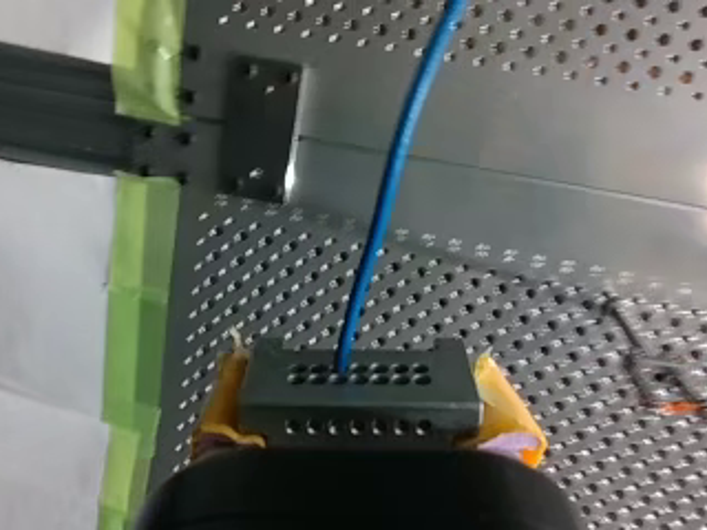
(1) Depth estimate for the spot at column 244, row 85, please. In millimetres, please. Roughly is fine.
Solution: 475 mm.
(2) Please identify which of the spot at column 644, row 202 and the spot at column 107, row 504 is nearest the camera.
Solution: The spot at column 644, row 202.
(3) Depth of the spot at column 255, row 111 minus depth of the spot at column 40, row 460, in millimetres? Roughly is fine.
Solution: -110 mm.
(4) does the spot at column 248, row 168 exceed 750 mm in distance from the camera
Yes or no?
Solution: No.
